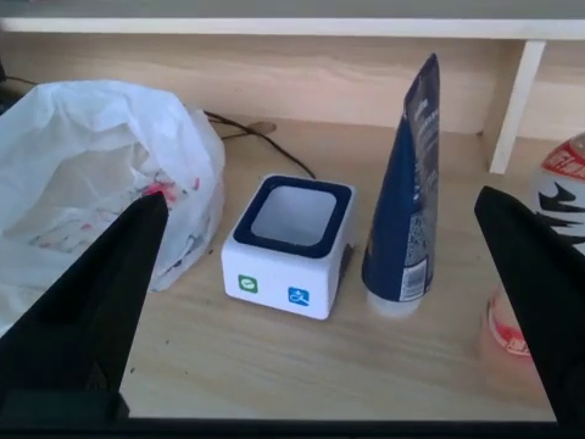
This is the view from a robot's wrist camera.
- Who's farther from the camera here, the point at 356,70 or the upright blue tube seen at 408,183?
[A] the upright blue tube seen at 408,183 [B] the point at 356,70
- [B] the point at 356,70
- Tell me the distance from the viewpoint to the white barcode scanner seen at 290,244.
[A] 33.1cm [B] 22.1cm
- [A] 33.1cm
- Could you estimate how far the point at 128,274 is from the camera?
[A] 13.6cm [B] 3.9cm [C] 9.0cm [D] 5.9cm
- [C] 9.0cm
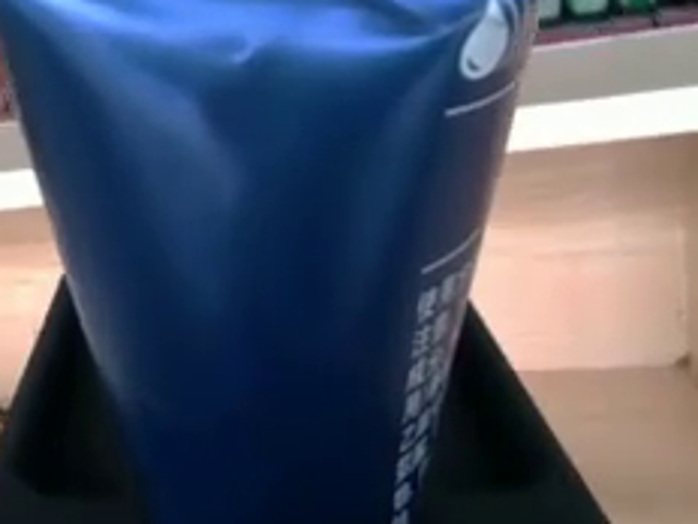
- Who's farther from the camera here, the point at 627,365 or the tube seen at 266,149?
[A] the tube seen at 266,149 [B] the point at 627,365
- [B] the point at 627,365
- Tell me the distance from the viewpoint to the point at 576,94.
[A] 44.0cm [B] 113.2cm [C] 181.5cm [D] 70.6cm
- [A] 44.0cm
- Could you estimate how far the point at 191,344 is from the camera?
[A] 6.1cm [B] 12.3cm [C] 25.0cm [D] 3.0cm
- [A] 6.1cm
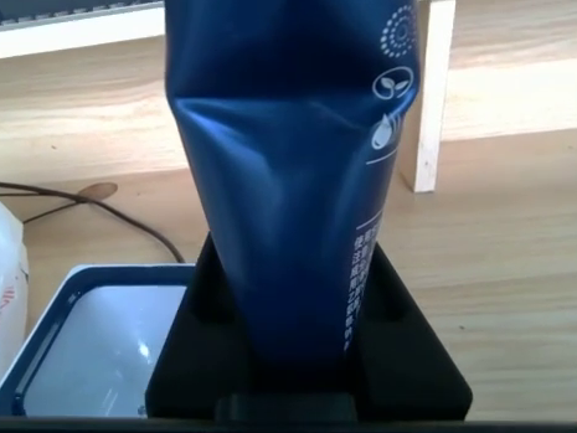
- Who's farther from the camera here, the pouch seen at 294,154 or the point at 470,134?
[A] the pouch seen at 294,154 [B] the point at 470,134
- [B] the point at 470,134
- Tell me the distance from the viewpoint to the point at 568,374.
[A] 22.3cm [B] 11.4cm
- [A] 22.3cm
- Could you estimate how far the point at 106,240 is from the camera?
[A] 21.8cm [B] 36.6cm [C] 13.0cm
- [B] 36.6cm
